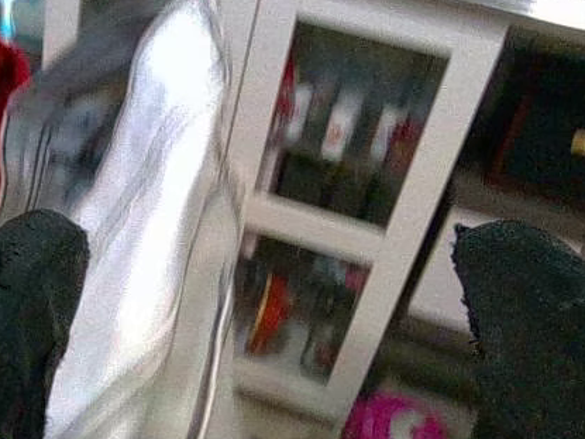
[request] Depth reading at the spot at pixel (117,266)? [inches] Number only.
[reply] 7.5
[request] What's the distance from my viewpoint to the spot at pixel (339,239)? [inches] Number only.
[reply] 40.8
[request] For the log: distance between the spot at pixel (134,103) and the spot at pixel (339,239)? [inches] Number only.
[reply] 32.7
[request] So how far away from us is the spot at pixel (574,137) in this picture? [inches] Number only.
[reply] 36.8
[request] Which is nearer in depth, the spot at pixel (134,103) or the spot at pixel (310,345)?
[reply] spot at pixel (134,103)
